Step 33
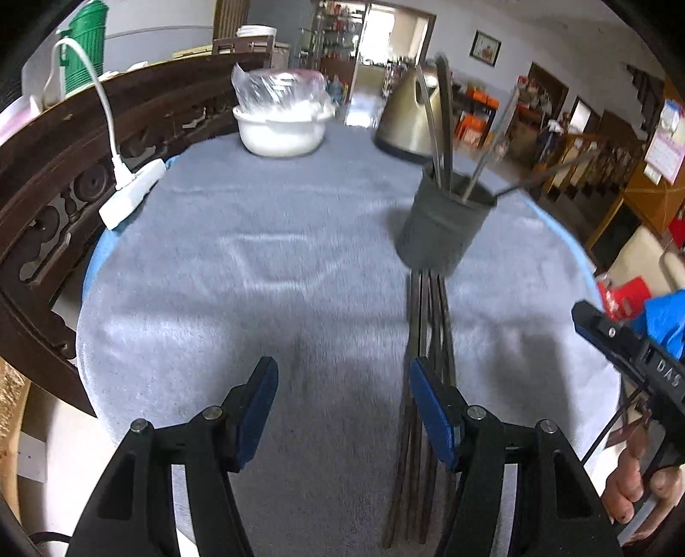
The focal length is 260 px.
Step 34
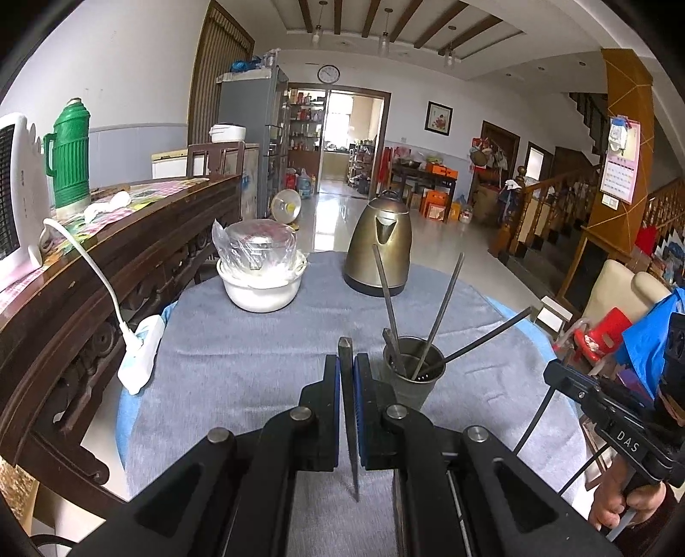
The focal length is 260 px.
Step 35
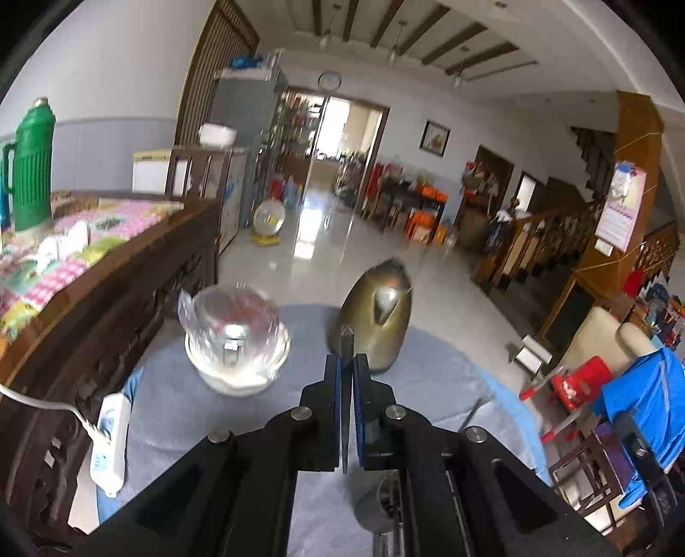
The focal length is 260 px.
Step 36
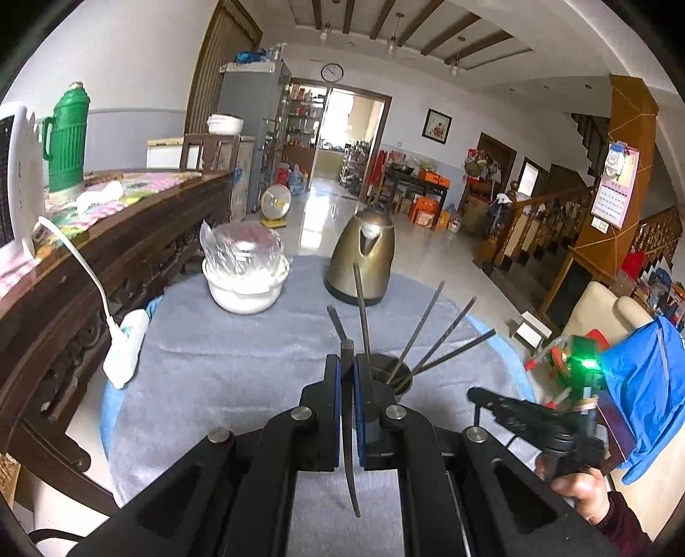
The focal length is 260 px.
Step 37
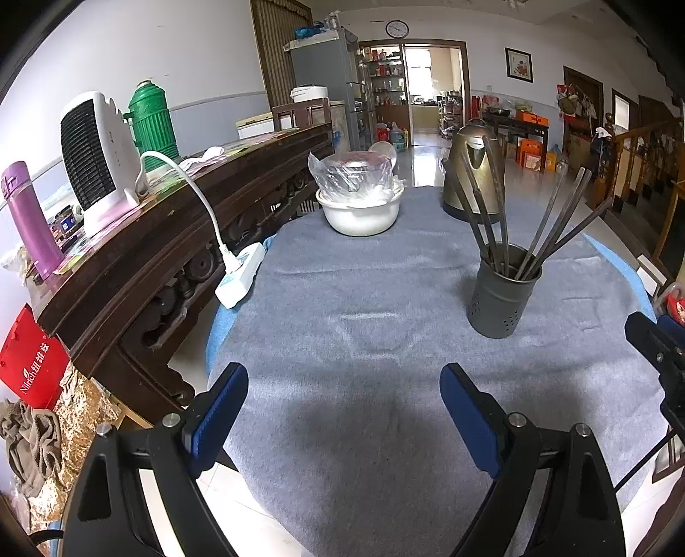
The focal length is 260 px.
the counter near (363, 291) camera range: 406 mm.
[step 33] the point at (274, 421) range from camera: 166 mm.
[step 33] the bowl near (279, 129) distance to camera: 349 mm.
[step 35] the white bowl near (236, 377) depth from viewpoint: 360 mm.
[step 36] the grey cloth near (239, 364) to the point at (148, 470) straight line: 241 mm.
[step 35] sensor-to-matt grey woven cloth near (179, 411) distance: 348 mm.
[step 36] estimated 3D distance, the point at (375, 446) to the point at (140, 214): 537 mm.
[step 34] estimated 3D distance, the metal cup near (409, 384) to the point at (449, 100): 5085 mm.
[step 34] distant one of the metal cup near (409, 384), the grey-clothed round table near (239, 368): The grey-clothed round table.
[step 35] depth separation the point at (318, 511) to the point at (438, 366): 343 mm.
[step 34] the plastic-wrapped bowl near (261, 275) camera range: 452 mm.
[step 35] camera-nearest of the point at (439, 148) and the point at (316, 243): The point at (316, 243).
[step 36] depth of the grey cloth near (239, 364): 412 mm.
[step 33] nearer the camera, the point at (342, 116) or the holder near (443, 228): The holder near (443, 228).
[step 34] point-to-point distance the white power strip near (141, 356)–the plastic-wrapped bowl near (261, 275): 252 mm.
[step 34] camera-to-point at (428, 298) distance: 641 mm.
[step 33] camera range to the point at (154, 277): 219 mm.
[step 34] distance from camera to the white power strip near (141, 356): 306 mm.
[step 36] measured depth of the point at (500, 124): 3544 mm.
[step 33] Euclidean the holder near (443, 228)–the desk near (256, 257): 185 mm.
